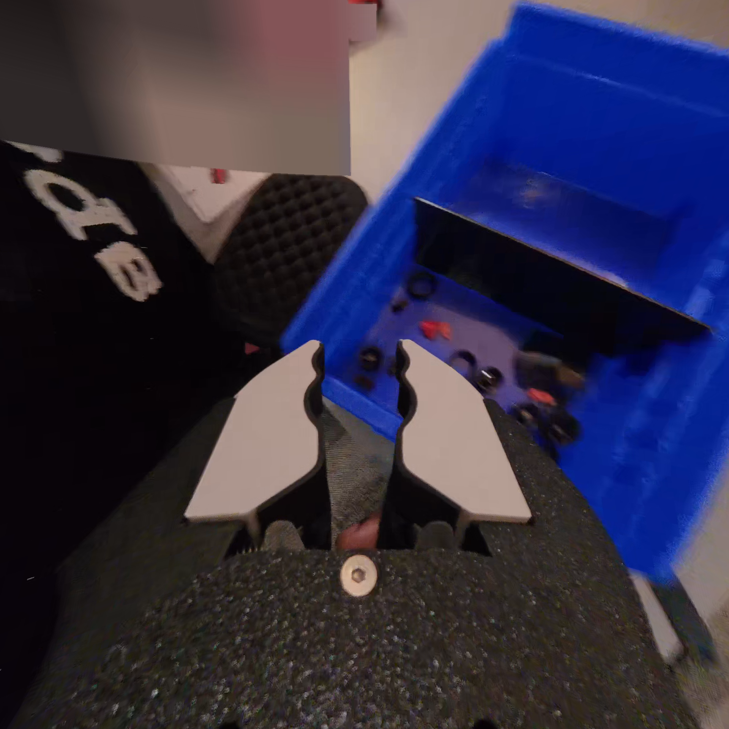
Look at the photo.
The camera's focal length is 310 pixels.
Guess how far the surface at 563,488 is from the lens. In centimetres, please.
6.9

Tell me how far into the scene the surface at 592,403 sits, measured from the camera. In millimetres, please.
238

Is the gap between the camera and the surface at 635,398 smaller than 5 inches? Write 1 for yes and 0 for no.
0

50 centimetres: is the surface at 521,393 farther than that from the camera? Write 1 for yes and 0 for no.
0

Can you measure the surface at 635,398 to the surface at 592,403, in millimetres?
38

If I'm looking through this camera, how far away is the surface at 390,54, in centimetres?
33.9

